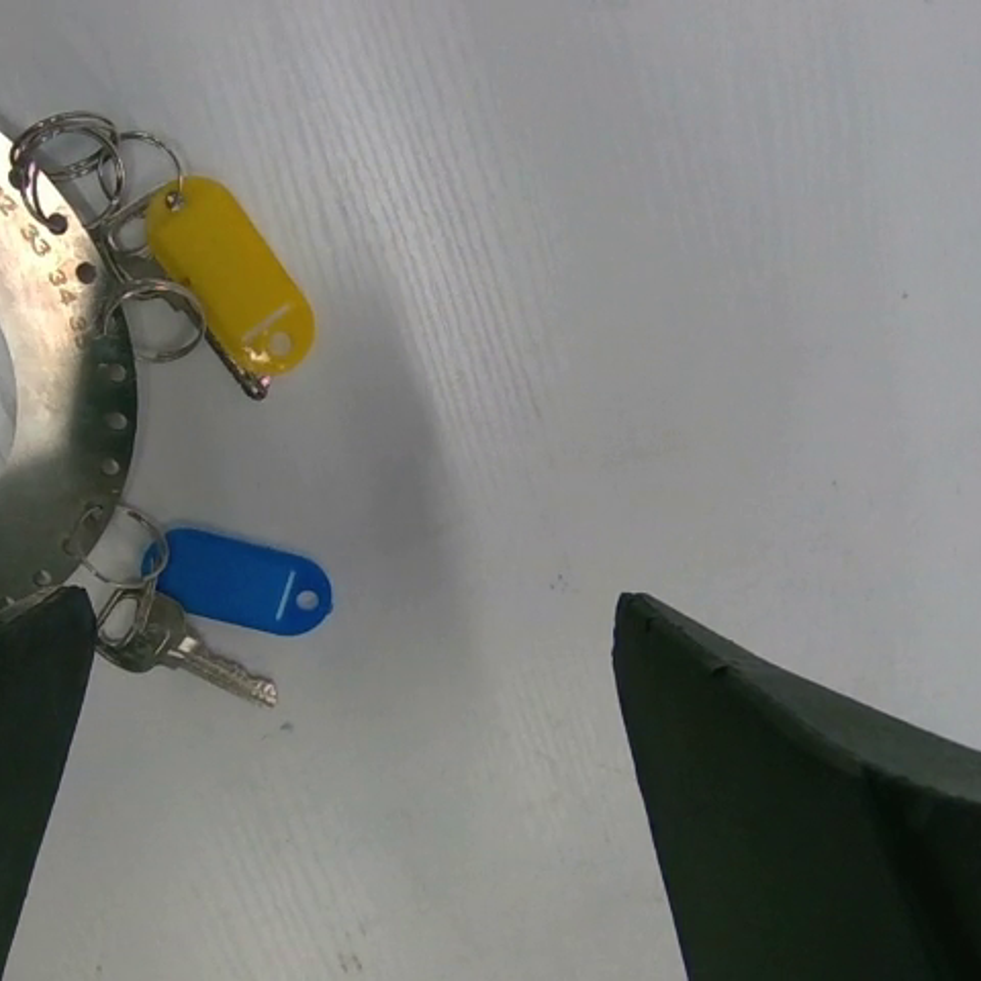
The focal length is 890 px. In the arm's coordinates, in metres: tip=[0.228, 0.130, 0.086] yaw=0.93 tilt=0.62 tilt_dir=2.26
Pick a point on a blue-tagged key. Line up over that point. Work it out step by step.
Blue-tagged key: at (242, 583)
Where the gripper would land: (310, 483)
Offset right in the picture ≈ -0.018 m
Offset up in the picture ≈ -0.026 m
Picture right, in the arm's axes = (cos(yaw), sin(yaw)) = (cos(0.93), sin(0.93)) = (0.598, 0.802)
Picture up, in the arm's axes = (-sin(yaw), cos(yaw)) = (-0.802, 0.598)
Move = offset right × picture right + offset up × picture up = -0.018 × (0.598, 0.802) + (-0.026) × (-0.802, 0.598) = (0.010, -0.030) m
Goal = tip + move = (0.228, 0.130) + (0.010, -0.030) = (0.238, 0.100) m
Length of the move = √(0.010² + (-0.030)²) = 0.032 m
Lined up before the move (within 0.02 m)? 0.032 ≥ 0.02, so no
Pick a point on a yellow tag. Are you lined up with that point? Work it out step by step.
Yellow tag: at (207, 244)
Where the gripper would land: (310, 483)
Offset right in the picture ≈ -0.022 m
Offset up in the picture ≈ 0.058 m
Picture right, in the arm's axes = (cos(yaw), sin(yaw)) = (cos(0.93), sin(0.93)) = (0.598, 0.802)
Picture up, in the arm's axes = (-sin(yaw), cos(yaw)) = (-0.802, 0.598)
Move = offset right × picture right + offset up × picture up = -0.022 × (0.598, 0.802) + 0.058 × (-0.802, 0.598) = (-0.060, 0.017) m
Goal = tip + move = (0.228, 0.130) + (-0.060, 0.017) = (0.168, 0.147) m
Length of the move = √((-0.060)² + 0.017²) = 0.062 m
Lined up (within 0.02 m)? 0.062 ≥ 0.02, so no
